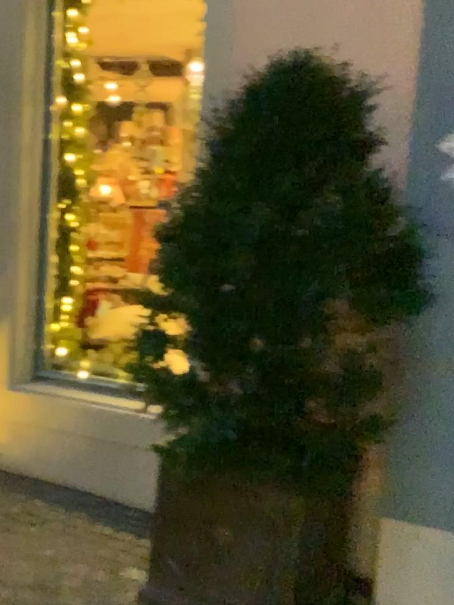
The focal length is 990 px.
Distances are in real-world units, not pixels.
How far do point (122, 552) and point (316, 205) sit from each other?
152 centimetres

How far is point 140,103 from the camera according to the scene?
14.3 feet

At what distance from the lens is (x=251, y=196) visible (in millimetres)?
2867

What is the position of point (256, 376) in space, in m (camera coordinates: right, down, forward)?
(0.08, 0.21, 2.79)

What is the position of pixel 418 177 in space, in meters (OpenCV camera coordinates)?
(0.64, -0.42, 3.39)

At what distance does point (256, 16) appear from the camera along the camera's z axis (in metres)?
3.76

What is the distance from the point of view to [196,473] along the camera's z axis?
307cm

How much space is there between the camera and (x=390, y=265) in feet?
9.97

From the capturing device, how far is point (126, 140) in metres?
4.37

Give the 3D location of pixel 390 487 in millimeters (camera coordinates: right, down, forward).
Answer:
(553, 629, 3430)

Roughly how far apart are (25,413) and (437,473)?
1954 millimetres

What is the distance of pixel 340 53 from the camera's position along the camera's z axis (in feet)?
11.9

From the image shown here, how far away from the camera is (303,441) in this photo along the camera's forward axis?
2847 mm

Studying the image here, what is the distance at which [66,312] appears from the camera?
4.58m
